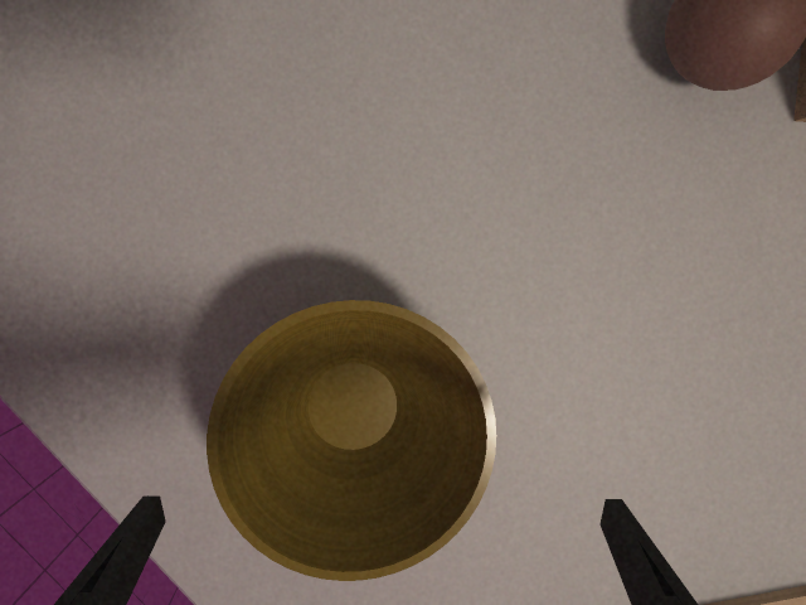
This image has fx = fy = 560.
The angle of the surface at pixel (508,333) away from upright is 90°.
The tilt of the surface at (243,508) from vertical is 26°.
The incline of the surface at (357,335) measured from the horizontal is 58°.
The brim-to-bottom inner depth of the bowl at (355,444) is 3.9 cm.
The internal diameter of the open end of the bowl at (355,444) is 8.0 cm.
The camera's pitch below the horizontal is 82°.
